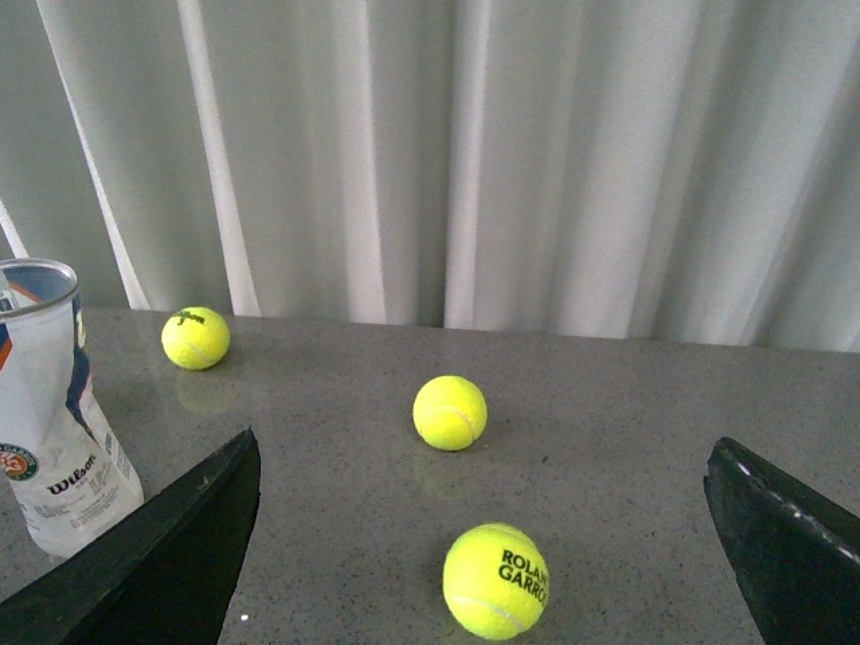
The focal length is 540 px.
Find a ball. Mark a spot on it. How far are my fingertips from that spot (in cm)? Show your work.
Where the fingertips would meet: pixel (472, 449), depth ≈ 10.0 cm
Ball: pixel (493, 577), depth ≈ 31.7 cm
Ahead = object depth - fingertip depth = 31.7 - 10.0 = 21.7 cm
Right of the fingertips ≈ 3.0 cm
Down from the fingertips ≈ 12.5 cm
Total distance = √(ahead² + right² + down²) = √(21.7² + 3.0² + 12.5²) = 25.2 cm
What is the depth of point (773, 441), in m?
0.521
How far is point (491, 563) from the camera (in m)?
0.321
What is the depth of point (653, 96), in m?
0.531
